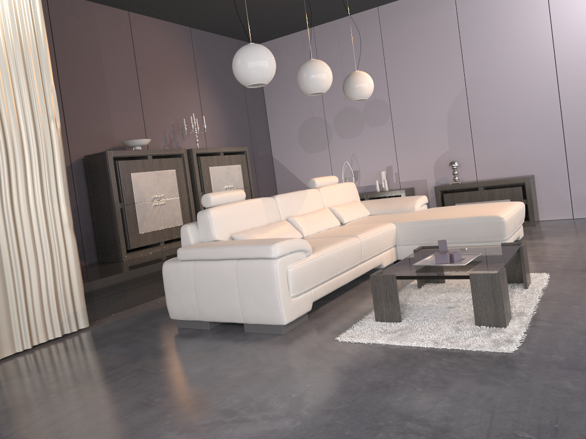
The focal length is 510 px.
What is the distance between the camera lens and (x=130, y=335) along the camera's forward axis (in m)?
3.32

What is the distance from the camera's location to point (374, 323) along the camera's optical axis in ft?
9.35

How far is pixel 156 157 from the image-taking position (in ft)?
18.6

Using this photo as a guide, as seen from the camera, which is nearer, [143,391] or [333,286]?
[143,391]

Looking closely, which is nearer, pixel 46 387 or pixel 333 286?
pixel 46 387

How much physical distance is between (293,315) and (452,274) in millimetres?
928

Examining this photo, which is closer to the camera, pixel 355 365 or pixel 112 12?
pixel 355 365

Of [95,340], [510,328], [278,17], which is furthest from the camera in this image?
[278,17]

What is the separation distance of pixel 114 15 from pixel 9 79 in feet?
8.33

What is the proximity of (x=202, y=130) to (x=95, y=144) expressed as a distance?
167 cm

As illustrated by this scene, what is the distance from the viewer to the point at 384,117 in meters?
6.86

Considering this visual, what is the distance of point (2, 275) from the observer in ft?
10.4

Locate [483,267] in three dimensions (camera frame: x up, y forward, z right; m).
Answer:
(-0.39, 2.73, 1.03)

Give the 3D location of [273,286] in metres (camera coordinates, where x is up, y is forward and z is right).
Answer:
(-0.52, 2.87, -0.11)

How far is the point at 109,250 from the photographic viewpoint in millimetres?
4969

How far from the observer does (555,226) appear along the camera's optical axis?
5427 mm

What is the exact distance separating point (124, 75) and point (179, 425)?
4.50m

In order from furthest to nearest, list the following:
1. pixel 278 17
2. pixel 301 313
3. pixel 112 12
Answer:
pixel 278 17
pixel 112 12
pixel 301 313

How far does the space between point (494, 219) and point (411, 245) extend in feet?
2.35

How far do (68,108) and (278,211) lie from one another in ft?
8.13

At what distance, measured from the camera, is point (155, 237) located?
5.23m

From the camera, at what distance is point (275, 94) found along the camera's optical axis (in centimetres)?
774

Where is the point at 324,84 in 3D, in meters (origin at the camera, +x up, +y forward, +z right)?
(0.91, 4.16, 0.26)
